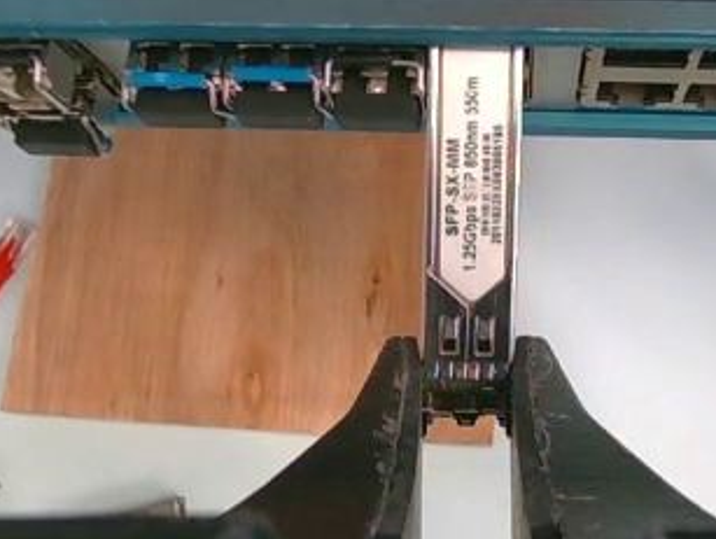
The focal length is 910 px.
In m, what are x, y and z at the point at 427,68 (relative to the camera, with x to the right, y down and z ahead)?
(0.010, -0.028, 0.126)

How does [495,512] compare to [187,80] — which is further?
[495,512]

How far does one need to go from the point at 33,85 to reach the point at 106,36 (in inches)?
0.69

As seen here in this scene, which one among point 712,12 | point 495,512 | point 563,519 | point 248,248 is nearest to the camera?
point 563,519

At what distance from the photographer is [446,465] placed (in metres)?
0.408

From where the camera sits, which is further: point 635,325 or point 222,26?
point 635,325

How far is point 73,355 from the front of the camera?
0.434 meters

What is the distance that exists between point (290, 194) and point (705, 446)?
224 millimetres

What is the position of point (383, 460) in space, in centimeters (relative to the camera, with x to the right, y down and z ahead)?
(0.3, 1.9, 9.4)

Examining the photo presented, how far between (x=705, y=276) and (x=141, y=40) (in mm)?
343

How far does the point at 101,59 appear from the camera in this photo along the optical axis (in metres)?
0.148

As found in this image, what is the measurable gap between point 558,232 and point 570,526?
36.3 centimetres

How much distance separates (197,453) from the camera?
42.5cm

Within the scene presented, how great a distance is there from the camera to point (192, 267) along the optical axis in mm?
435

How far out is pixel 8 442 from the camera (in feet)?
1.439

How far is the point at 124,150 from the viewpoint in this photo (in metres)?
0.455

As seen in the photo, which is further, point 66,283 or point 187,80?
point 66,283

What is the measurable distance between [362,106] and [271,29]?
1.6cm

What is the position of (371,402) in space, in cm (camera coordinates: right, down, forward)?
(0.2, 1.6, 11.3)

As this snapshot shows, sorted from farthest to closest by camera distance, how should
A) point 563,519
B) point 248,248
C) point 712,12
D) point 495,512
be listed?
point 248,248 → point 495,512 → point 712,12 → point 563,519

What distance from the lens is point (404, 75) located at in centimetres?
12.7

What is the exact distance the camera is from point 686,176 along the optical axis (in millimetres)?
424

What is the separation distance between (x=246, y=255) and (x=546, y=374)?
32.0 centimetres
